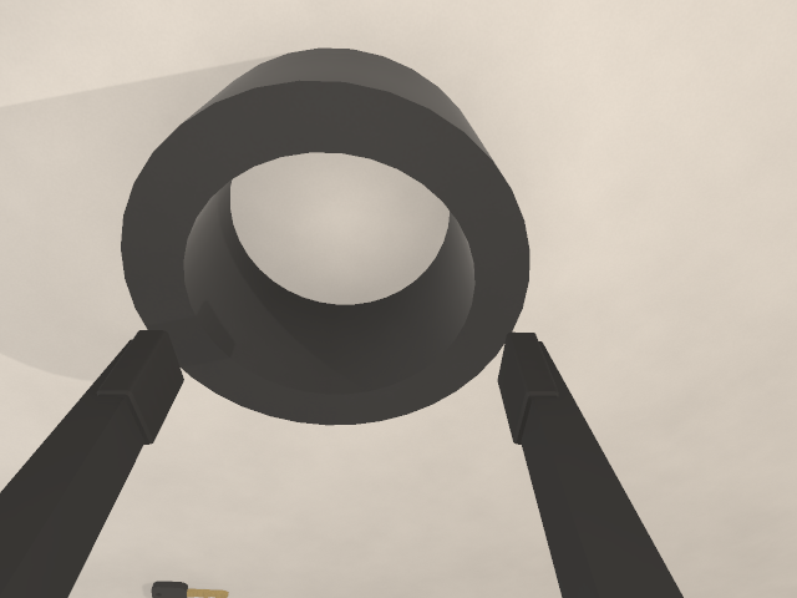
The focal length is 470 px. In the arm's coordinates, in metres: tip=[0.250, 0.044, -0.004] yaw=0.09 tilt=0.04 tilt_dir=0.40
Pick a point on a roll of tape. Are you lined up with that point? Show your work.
Roll of tape: at (292, 332)
Where the gripper would land: (351, 210)
Gap right in the picture ~ -0.021 m
Gap up in the picture ~ -0.036 m
Picture right, in the arm's axes = (cos(yaw), sin(yaw)) = (cos(0.09), sin(0.09)) = (0.996, 0.090)
Picture up, in the arm's axes = (-sin(yaw), cos(yaw)) = (-0.090, 0.996)
Move = gap right * picture right + gap up * picture up = -0.021 * (0.996, 0.090) + (-0.036) * (-0.090, 0.996) = (-0.018, -0.038) m
Target = tip + move = (0.250, 0.044) + (-0.018, -0.038) = (0.232, 0.006) m
Distance to move = sqrt((-0.018)**2 + (-0.038)**2) = 0.042 m
Lined up (within 0.02 m)? 0.042 >= 0.02, so no
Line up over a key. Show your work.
Key: at (183, 591)
Where the gripper would land: (351, 210)
Gap right in the picture ~ -0.120 m
Gap up in the picture ~ -0.267 m
Picture right, in the arm's axes = (cos(yaw), sin(yaw)) = (cos(0.09), sin(0.09)) = (0.996, 0.090)
Picture up, in the arm's axes = (-sin(yaw), cos(yaw)) = (-0.090, 0.996)
Move = gap right * picture right + gap up * picture up = -0.120 * (0.996, 0.090) + (-0.267) * (-0.090, 0.996) = (-0.095, -0.277) m
Target = tip + move = (0.250, 0.044) + (-0.095, -0.277) = (0.155, -0.233) m
Distance to move = sqrt((-0.095)**2 + (-0.277)**2) = 0.293 m
Already lined up (within 0.02 m)? 0.293 >= 0.02, so no
